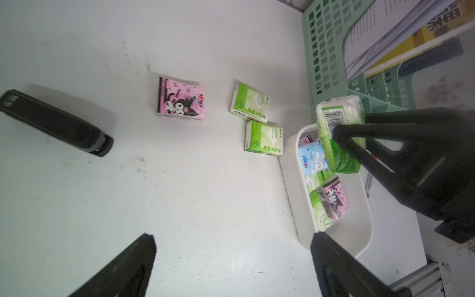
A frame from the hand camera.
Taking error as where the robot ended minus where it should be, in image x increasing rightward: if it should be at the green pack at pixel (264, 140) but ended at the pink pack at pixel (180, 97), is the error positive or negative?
negative

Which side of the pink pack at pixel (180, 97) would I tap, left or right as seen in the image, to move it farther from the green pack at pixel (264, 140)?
right

